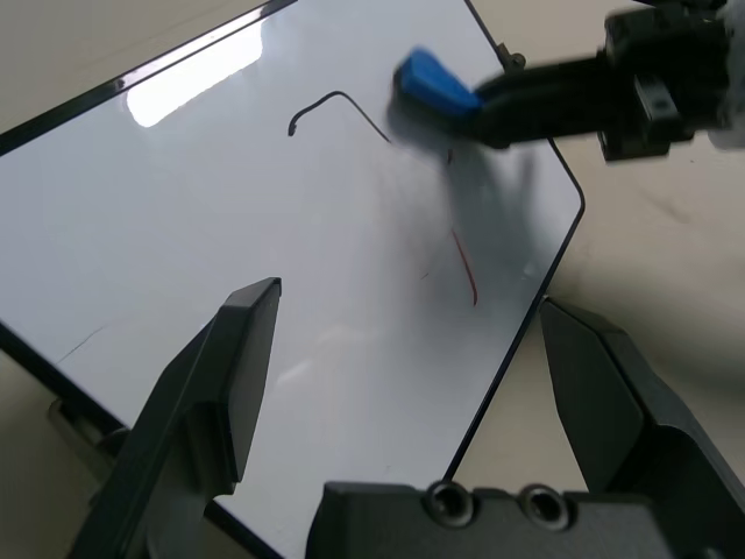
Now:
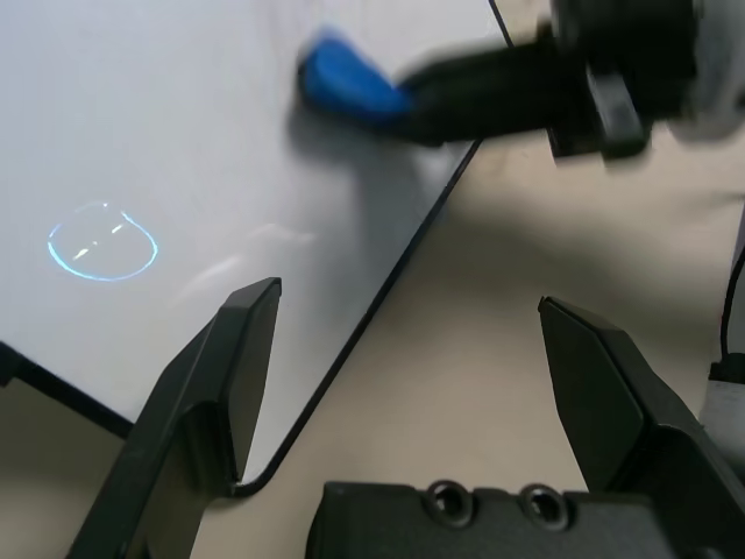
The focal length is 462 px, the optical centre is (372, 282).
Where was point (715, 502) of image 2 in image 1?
on the gripper
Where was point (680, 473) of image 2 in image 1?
on the gripper
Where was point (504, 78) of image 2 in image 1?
moved
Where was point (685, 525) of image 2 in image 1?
on the gripper
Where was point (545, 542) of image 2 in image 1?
on the gripper
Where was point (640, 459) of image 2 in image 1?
on the gripper
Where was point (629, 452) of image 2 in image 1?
on the gripper
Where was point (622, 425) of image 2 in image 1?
on the gripper
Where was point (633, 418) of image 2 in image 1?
on the gripper
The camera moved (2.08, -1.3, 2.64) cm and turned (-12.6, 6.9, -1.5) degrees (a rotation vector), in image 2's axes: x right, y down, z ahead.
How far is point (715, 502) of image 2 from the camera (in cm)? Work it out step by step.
Same point in image 1: it moves with the camera, so can't triangulate
Depth by eye ≈ 7.0 cm
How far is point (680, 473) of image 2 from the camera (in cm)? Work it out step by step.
Same point in image 1: it moves with the camera, so can't triangulate
Depth by eye ≈ 7.6 cm
